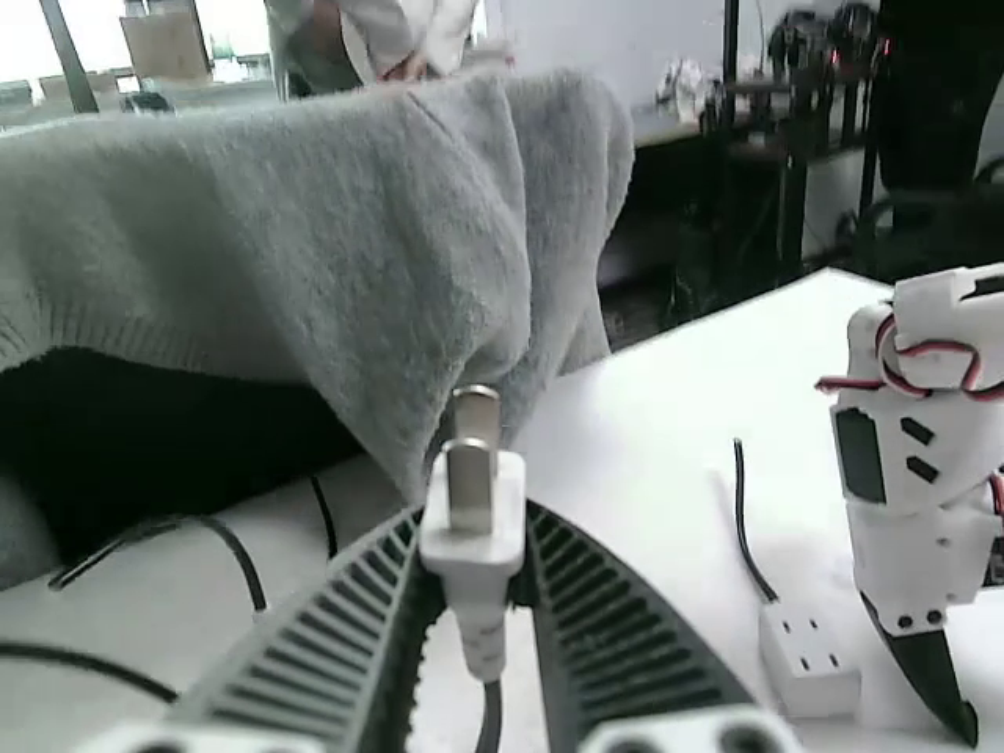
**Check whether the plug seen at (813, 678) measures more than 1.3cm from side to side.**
yes

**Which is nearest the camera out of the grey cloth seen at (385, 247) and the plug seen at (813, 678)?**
the plug

